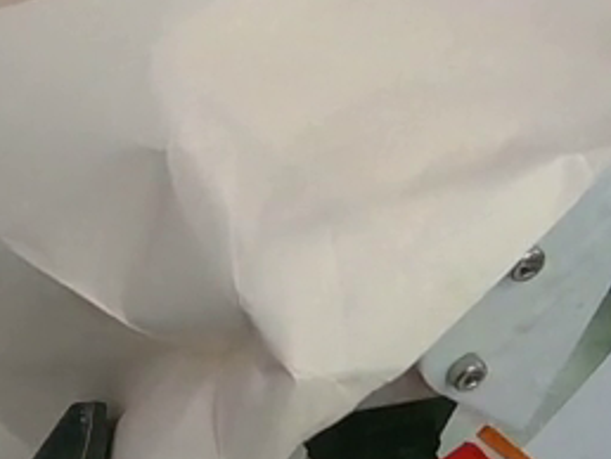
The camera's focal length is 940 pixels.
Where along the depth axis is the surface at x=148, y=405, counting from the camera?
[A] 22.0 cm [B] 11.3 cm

B

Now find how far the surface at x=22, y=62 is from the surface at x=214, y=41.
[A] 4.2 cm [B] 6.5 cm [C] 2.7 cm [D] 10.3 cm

C

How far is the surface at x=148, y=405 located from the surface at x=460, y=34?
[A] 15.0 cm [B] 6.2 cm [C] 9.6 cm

B

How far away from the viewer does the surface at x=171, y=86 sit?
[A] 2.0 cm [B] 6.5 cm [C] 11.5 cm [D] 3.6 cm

C

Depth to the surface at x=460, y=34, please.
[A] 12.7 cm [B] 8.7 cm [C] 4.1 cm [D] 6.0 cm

A

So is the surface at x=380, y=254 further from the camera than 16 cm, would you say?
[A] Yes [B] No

B

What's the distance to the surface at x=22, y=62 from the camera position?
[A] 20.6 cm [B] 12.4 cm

B

